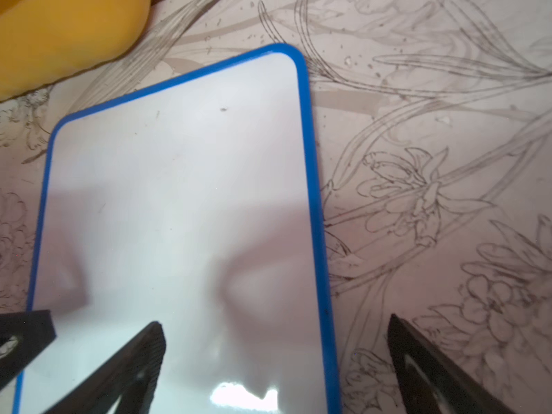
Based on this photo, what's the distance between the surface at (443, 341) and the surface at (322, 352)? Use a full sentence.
As the crow flies, the surface at (443, 341) to the surface at (322, 352) is 1.9 in.
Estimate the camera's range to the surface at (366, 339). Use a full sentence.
The surface at (366, 339) has a depth from the camera of 4.0 in.
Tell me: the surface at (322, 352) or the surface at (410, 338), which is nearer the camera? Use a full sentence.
Comparing how far the surface at (322, 352) and the surface at (410, 338) are from the camera, the nearer is the surface at (410, 338).
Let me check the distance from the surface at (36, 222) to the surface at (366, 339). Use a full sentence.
The direct distance between the surface at (36, 222) and the surface at (366, 339) works out to 9.8 in.
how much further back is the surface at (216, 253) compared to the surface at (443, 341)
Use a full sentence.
Measured from the camera, the surface at (216, 253) sits behind the surface at (443, 341) by 1.5 in.
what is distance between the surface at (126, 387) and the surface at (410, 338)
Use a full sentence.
Measured in 3D, the distance from the surface at (126, 387) to the surface at (410, 338) is 3.8 in.
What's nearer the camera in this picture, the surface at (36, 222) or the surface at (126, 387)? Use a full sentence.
Of the surface at (36, 222) and the surface at (126, 387), the one in front from the camera's view is the surface at (126, 387).
